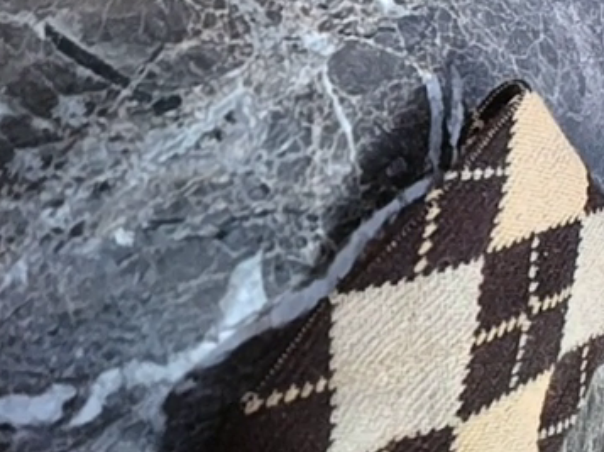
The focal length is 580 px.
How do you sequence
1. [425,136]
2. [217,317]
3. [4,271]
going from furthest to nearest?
[425,136] > [217,317] > [4,271]

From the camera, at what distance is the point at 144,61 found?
9.3 centimetres

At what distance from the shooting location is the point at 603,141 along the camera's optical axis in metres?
0.179

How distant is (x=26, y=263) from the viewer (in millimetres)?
82

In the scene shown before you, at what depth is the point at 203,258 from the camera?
0.098 m

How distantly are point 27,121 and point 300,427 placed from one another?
0.222 feet

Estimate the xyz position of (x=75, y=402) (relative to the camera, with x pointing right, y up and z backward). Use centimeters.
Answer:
(-3.6, -2.9, -8.5)

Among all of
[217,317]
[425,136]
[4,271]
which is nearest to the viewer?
[4,271]

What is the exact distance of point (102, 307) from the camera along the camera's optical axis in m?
0.088

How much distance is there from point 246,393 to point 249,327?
1.2cm

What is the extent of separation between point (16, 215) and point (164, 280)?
27 mm

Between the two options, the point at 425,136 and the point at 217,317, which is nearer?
the point at 217,317

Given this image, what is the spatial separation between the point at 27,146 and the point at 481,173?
8.6cm

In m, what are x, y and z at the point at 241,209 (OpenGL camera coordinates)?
(-0.011, 0.003, -0.103)

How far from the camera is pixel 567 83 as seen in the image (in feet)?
0.546

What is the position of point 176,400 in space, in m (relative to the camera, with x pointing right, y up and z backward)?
(-0.021, -0.030, -0.095)

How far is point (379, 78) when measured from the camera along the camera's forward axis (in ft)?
0.398

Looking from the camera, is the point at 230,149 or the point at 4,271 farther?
the point at 230,149

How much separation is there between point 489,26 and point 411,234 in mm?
72

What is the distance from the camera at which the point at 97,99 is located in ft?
0.289

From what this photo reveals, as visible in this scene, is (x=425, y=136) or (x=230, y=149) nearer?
(x=230, y=149)

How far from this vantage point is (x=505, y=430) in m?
0.118

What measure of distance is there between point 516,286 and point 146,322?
77 millimetres
